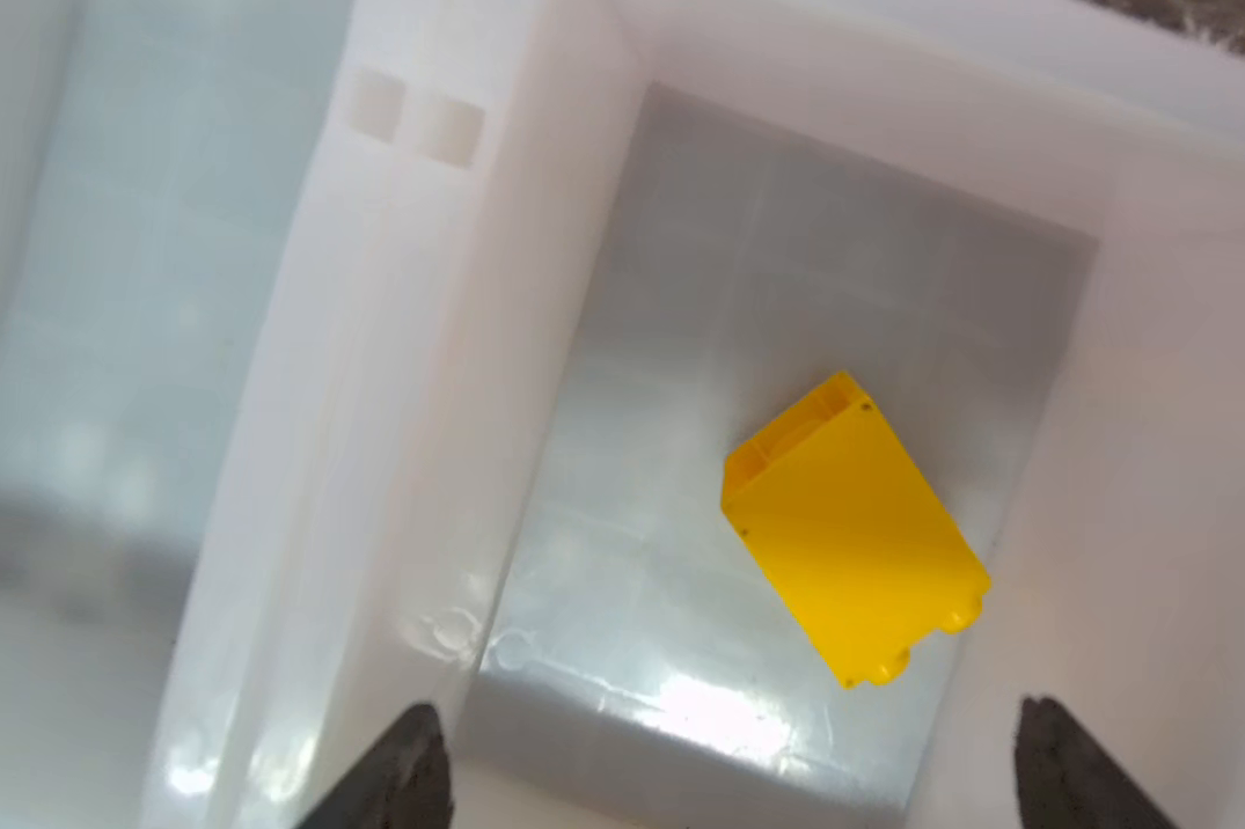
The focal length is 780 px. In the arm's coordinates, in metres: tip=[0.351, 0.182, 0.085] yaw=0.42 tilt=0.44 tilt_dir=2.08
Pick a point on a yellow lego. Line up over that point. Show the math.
Yellow lego: at (854, 540)
Where the gripper would land: (733, 540)
Gap right in the image ≈ 0.021 m
Gap up in the image ≈ 0.011 m
Image right, in the arm's axes = (cos(yaw), sin(yaw)) = (cos(0.42), sin(0.42)) = (0.913, 0.408)
Image up, in the arm's axes = (-sin(yaw), cos(yaw)) = (-0.408, 0.913)
Move = gap right * image right + gap up * image up = 0.021 * (0.913, 0.408) + 0.011 * (-0.408, 0.913) = (0.015, 0.019) m
New position = tip + move = (0.351, 0.182) + (0.015, 0.019) = (0.366, 0.201) m
Length of the move = sqrt(0.015^2 + 0.019^2) = 0.024 m
Already lined up (within 0.02 m)? 0.024 >= 0.02, so no
